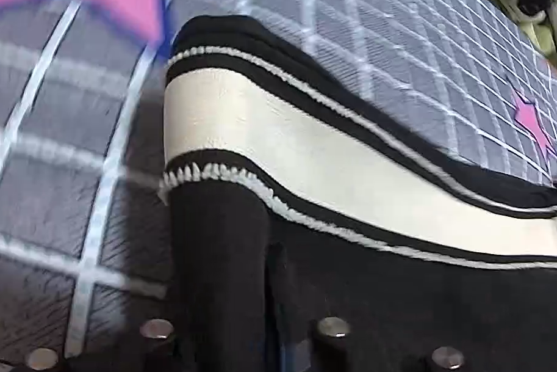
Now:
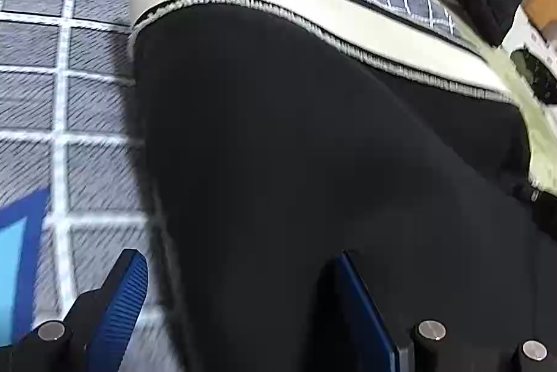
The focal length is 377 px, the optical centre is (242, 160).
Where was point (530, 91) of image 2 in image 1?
out of view
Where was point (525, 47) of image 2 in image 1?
out of view
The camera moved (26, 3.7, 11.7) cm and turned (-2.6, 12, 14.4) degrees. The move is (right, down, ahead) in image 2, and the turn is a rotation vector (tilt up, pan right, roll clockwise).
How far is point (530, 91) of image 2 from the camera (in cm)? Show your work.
Match in image 1: out of view, so can't triangulate
Depth by eye ≈ 74.6 cm
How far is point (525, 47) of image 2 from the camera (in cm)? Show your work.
Match in image 1: out of view, so can't triangulate
Depth by eye ≈ 81.2 cm
